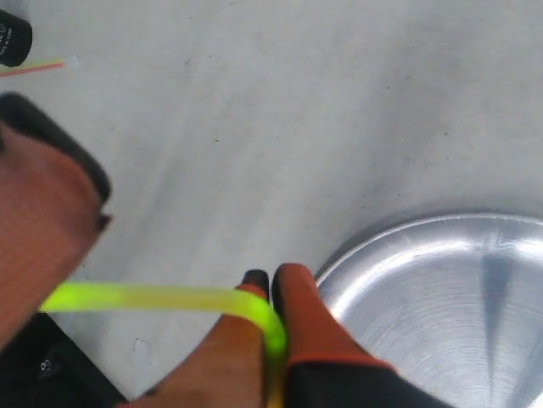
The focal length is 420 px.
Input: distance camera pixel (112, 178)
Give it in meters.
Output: About 0.41 meters from the camera.
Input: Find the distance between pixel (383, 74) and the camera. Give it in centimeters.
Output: Roughly 29 centimeters.
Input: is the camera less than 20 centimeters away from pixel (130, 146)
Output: no
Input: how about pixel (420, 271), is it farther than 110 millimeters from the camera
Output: yes
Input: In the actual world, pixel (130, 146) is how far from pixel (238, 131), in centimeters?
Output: About 12 centimeters, straight-line.
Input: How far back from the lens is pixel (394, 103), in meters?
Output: 0.28 meters, roughly.
